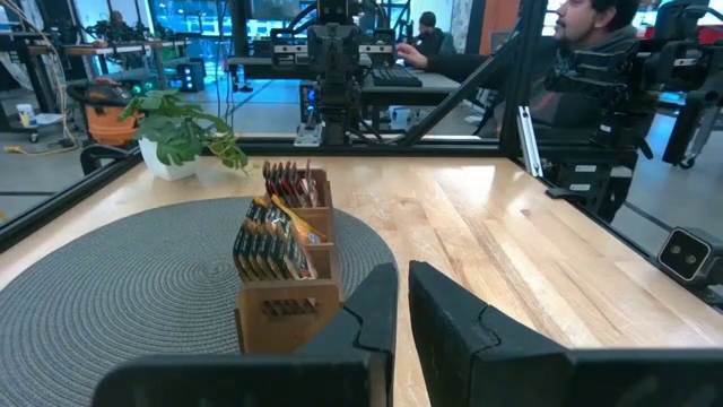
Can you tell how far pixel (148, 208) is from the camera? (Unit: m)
0.475

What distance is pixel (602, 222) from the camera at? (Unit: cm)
48.5

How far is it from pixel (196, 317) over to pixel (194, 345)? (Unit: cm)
3.1

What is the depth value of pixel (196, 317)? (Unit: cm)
30.6

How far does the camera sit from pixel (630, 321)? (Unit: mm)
320

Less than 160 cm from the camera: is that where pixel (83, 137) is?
no

